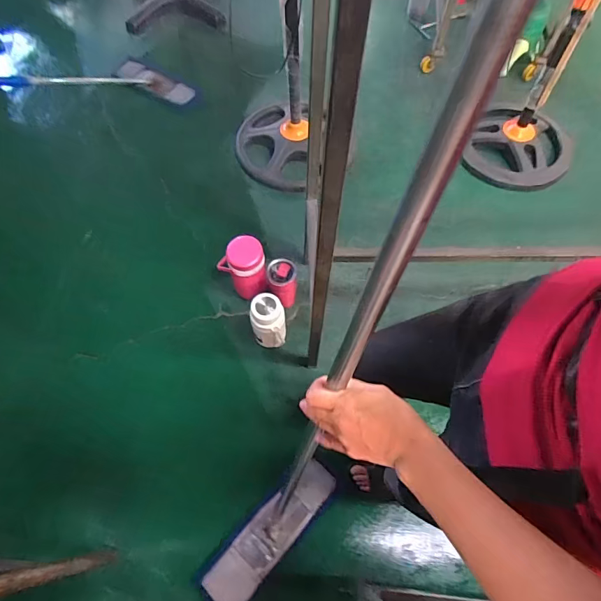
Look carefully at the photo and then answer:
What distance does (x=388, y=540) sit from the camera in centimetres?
105.9

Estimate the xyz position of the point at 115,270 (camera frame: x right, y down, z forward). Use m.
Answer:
(-0.847, -0.136, 1.867)

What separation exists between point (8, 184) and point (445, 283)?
1744mm

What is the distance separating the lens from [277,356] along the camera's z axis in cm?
125.8

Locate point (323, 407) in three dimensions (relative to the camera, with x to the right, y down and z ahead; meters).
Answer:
(0.024, 0.110, 0.420)

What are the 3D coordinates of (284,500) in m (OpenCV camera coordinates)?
(-0.042, 0.532, 1.083)

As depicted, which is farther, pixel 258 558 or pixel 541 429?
pixel 258 558

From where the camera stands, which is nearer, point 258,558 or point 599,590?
point 599,590

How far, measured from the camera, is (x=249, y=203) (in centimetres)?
159.0

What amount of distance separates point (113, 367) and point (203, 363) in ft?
0.935

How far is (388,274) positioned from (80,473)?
1.205 m

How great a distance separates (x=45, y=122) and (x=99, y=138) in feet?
0.663

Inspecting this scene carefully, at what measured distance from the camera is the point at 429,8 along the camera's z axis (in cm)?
209.6

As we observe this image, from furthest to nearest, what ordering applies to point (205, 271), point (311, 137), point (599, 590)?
point (205, 271)
point (311, 137)
point (599, 590)

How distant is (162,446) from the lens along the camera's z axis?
1.141 m

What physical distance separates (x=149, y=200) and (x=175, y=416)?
1129 millimetres

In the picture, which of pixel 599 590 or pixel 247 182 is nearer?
pixel 599 590

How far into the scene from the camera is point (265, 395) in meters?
1.211

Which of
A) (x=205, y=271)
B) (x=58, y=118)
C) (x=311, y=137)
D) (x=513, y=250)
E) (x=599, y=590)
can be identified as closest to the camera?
(x=599, y=590)

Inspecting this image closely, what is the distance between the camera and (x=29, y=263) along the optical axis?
5.534ft

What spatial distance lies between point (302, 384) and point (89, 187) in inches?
51.50

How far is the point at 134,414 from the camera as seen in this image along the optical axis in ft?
3.951

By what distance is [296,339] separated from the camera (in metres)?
1.265
